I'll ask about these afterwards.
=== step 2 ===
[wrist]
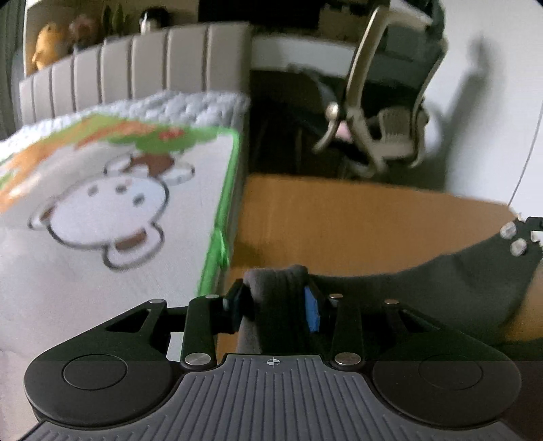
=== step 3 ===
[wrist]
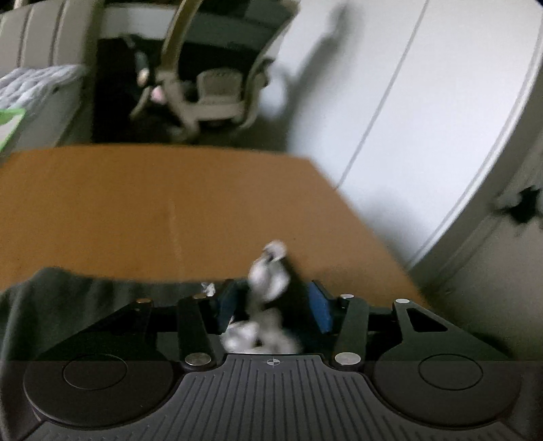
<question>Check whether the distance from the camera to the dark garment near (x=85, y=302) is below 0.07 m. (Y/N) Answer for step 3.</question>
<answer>N</answer>
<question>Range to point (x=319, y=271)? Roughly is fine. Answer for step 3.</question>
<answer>0.26 m</answer>
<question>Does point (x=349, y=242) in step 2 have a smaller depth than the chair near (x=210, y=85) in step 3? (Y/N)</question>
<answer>Y</answer>
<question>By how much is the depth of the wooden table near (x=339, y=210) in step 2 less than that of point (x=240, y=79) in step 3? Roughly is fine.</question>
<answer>0.55 m</answer>
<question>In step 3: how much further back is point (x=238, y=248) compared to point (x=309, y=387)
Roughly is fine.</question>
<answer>0.20 m</answer>
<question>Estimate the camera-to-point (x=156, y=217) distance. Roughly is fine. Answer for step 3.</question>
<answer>0.24 m</answer>
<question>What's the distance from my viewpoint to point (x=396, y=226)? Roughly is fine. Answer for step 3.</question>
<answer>0.69 m</answer>
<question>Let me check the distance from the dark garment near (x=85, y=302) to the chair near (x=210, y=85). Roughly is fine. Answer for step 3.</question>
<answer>0.78 m</answer>
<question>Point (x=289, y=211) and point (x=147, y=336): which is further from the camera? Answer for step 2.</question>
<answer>point (x=289, y=211)</answer>
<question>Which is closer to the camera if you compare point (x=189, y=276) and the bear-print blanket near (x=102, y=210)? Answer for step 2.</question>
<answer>point (x=189, y=276)</answer>
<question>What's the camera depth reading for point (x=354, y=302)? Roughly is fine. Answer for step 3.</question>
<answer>0.09 m</answer>
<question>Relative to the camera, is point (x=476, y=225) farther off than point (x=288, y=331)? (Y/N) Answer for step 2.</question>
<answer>Y</answer>
